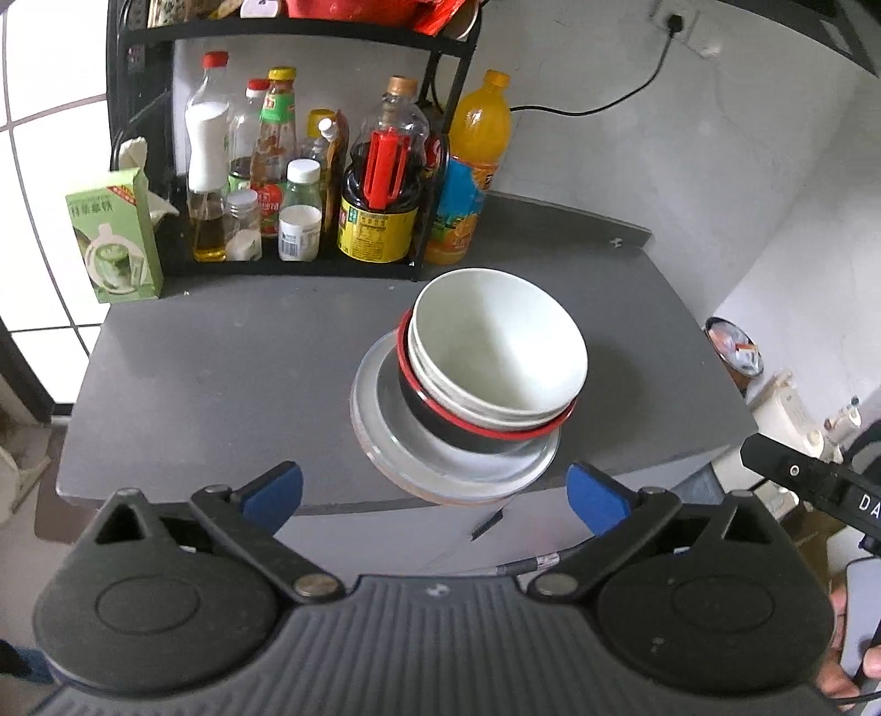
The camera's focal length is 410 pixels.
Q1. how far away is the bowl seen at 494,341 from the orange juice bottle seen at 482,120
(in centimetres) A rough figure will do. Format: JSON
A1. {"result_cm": 27}

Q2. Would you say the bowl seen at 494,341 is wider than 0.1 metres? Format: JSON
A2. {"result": true}

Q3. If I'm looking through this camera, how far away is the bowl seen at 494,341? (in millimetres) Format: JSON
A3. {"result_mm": 392}

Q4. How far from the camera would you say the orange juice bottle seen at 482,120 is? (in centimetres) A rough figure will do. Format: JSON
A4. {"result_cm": 41}

